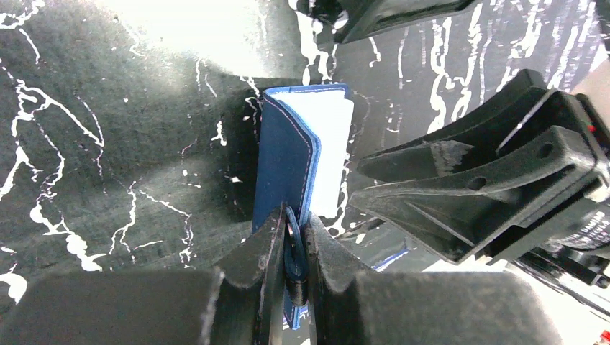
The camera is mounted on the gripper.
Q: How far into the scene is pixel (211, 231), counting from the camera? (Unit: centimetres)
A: Its depth is about 21.9 centimetres.
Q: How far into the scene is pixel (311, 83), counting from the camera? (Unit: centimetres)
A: Its depth is about 21.3 centimetres.
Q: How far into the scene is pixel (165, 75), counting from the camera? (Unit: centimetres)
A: Its depth is about 16.1 centimetres.
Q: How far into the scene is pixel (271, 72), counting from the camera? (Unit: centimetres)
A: Its depth is about 19.3 centimetres.
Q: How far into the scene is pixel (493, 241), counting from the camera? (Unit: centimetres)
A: Its depth is about 19.2 centimetres.
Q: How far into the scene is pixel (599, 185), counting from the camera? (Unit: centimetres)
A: Its depth is about 13.1 centimetres.
